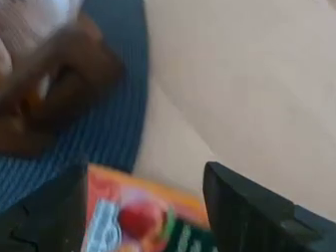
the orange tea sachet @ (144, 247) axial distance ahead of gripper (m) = 0.034
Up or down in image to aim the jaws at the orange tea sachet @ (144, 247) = down
